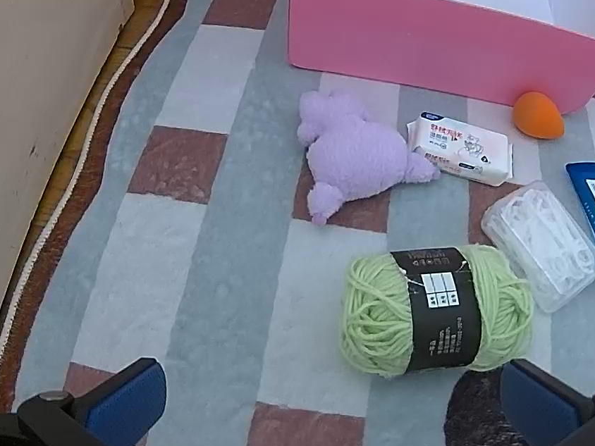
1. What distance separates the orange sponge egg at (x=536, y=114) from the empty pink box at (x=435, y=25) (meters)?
About 0.121 meters.
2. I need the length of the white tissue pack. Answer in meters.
About 0.088 meters.
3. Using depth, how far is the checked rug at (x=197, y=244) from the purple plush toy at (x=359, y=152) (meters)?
About 0.133 meters.
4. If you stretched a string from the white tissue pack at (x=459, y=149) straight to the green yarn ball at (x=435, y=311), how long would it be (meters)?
About 0.170 meters.
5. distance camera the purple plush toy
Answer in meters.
About 0.374 meters.
